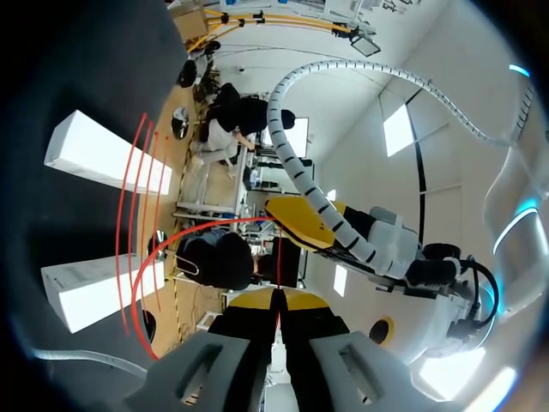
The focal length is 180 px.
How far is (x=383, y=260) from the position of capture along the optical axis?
6.7cm

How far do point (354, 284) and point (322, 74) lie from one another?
3.501 metres

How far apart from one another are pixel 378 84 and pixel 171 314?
14.120 ft

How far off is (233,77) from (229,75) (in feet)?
0.296

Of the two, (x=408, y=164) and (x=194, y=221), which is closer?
(x=408, y=164)

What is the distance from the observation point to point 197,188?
2354 millimetres

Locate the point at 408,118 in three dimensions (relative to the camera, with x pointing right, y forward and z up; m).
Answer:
(1.616, 1.610, 1.134)

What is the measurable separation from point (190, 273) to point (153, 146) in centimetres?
112.6

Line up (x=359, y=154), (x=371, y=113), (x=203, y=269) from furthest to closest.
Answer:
(x=359, y=154) > (x=371, y=113) > (x=203, y=269)

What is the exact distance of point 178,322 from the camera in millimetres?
1761

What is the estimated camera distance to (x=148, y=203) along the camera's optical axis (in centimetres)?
128.8

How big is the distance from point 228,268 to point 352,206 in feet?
9.297

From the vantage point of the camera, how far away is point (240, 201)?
1.857 m

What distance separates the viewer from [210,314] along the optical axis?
2.791 meters

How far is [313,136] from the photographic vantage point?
414.0 centimetres

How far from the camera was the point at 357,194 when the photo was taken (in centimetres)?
323.2

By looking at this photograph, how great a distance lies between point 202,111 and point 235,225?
1631mm

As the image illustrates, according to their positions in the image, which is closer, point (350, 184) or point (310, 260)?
point (350, 184)

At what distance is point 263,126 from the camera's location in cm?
154.3

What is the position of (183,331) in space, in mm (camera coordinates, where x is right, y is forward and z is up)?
(-1326, 1820, -1683)

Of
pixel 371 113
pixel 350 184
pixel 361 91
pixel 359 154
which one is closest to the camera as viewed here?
pixel 361 91

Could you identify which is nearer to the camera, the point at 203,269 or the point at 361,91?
the point at 203,269

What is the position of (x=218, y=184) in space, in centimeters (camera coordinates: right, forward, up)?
(-118.6, 337.5, 50.4)
